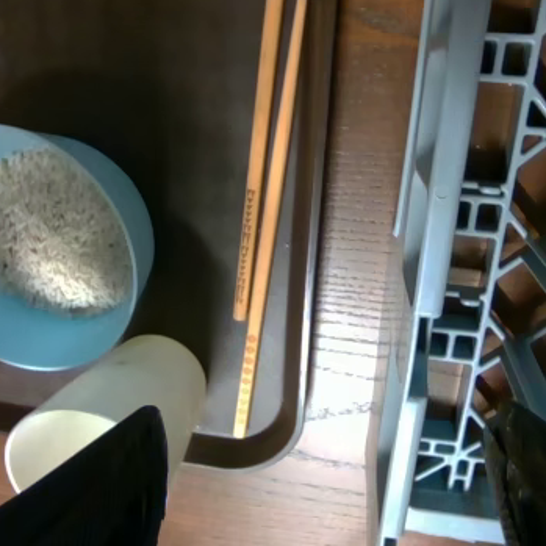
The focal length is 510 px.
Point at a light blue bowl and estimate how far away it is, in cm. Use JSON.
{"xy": [36, 340], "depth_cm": 26.6}
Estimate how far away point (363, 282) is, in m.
0.266
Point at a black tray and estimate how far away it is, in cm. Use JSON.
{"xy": [113, 66], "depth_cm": 24.2}
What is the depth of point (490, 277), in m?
0.237
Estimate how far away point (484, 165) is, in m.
0.233
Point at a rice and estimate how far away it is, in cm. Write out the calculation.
Location: (47, 247)
Endpoints: (5, 158), (83, 315)
Apparent size = sqrt((83 - 5)**2 + (315 - 158)**2) = 175 px
Physical size ~ 9.0 cm
Depth = focal length * physical size / apparent size = 510 * 9.0 / 175 = 26.2 cm
